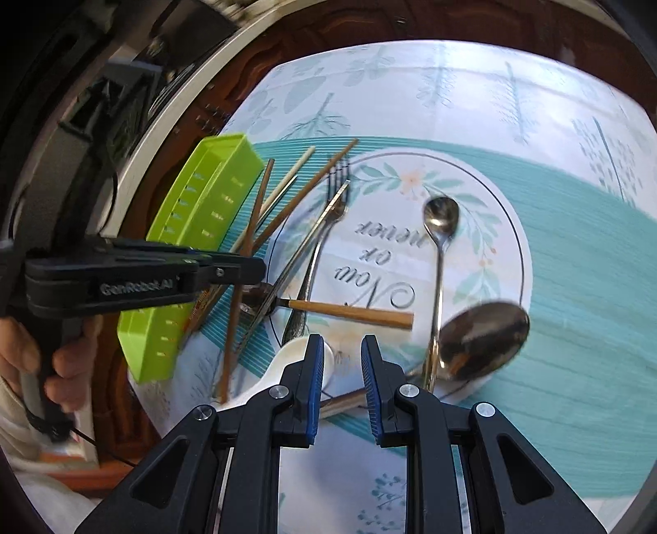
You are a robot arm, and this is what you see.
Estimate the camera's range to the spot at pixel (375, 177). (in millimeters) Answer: I'd estimate 186 millimeters.
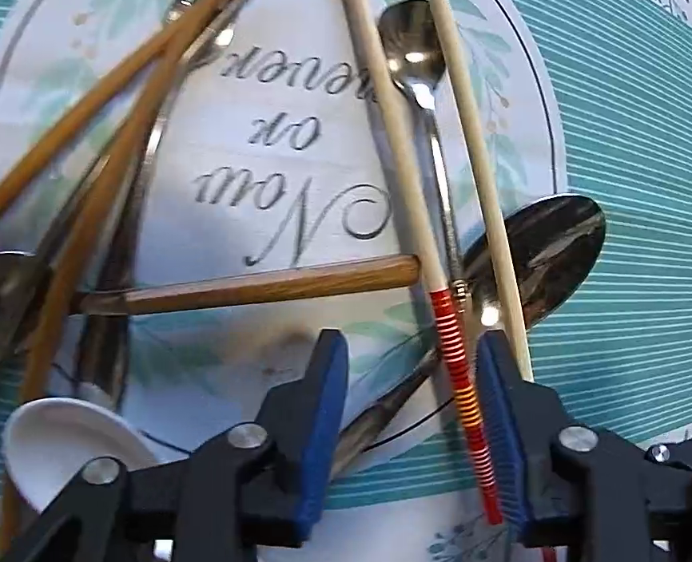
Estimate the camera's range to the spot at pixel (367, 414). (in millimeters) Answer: I'd estimate 147 millimeters.
